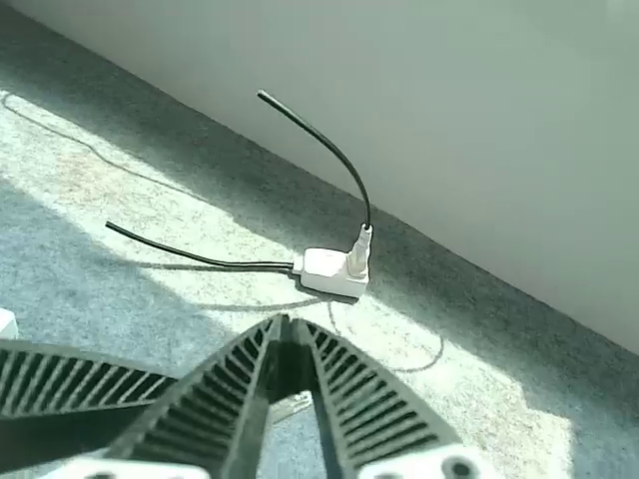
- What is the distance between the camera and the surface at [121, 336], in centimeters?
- 25.1 cm
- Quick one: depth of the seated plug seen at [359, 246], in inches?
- 12.6 in
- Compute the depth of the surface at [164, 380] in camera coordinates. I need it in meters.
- 0.115 m
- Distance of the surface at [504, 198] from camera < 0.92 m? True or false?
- true
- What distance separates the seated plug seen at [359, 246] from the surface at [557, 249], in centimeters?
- 19.1 cm
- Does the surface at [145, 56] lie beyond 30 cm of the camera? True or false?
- true
